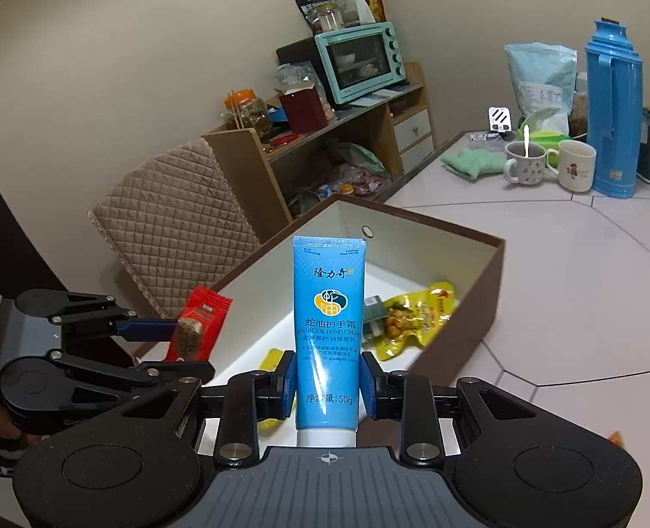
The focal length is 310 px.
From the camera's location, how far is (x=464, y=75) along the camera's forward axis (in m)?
1.088

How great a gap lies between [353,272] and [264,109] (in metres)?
1.110

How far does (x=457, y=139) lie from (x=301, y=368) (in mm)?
850

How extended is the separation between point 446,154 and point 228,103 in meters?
0.754

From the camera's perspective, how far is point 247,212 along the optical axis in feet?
3.611

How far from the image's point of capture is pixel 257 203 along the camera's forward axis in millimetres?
1021

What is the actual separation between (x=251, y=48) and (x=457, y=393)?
134.8 centimetres

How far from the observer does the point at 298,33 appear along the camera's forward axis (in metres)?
1.141

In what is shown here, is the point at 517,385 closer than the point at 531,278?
Yes

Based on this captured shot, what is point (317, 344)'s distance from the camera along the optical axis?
117 mm

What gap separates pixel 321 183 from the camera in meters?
1.262

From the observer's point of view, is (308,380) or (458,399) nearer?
(458,399)

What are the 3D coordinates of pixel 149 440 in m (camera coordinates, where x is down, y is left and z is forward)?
(0.037, 0.037, 0.052)

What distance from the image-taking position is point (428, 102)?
1272 mm

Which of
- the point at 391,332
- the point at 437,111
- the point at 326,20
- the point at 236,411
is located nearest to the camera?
the point at 236,411

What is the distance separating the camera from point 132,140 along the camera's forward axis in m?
0.881

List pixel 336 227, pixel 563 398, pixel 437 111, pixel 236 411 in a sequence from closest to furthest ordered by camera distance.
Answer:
pixel 236 411 < pixel 563 398 < pixel 336 227 < pixel 437 111

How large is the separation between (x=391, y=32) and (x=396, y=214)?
3.925 feet

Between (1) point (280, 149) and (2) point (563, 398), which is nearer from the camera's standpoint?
(2) point (563, 398)

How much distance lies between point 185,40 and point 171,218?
684mm

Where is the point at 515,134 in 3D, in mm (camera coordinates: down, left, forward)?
(-335, -482, 658)

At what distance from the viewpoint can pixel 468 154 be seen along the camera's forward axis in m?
0.620

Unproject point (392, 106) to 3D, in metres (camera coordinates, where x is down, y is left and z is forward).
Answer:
(-0.680, -0.288, 1.231)
